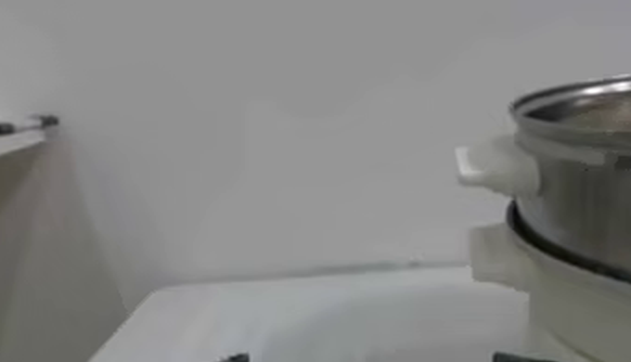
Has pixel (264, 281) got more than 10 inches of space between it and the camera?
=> yep
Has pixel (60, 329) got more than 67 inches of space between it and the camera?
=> nope
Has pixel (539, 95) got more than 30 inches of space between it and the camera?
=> nope
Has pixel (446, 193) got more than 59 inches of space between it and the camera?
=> nope
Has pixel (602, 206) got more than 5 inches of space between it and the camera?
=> yep
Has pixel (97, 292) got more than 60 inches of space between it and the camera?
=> nope
